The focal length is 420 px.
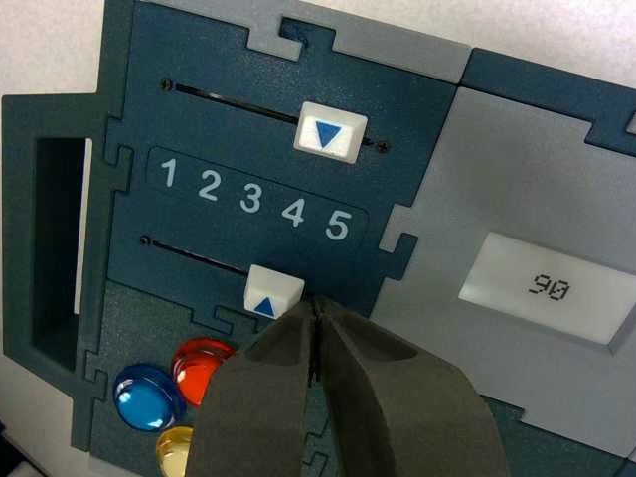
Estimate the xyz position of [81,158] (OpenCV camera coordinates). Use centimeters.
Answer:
(-10.0, -3.4, 17.1)

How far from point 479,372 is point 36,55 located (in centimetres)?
27.0

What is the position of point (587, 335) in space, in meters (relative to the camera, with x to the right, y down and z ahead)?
(0.086, 0.031, 0.141)

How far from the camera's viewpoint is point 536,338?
0.472 ft

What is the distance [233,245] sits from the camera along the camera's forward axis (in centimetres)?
14.6

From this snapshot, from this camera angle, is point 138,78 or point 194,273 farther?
point 194,273

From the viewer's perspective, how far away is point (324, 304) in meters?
0.129

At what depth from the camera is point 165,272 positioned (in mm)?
154

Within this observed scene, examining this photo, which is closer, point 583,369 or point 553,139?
point 553,139

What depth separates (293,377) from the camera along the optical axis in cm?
8.1

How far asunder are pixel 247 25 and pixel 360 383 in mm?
103

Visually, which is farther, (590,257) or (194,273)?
(194,273)

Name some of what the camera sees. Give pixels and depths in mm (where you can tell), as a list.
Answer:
- bottom slider [274, 290]: 136 mm
- red button [201, 369]

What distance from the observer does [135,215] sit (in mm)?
148

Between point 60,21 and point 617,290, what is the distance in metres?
0.278

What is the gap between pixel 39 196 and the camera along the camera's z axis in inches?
6.07

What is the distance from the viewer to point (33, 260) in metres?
0.163

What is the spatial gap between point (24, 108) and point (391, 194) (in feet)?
0.427
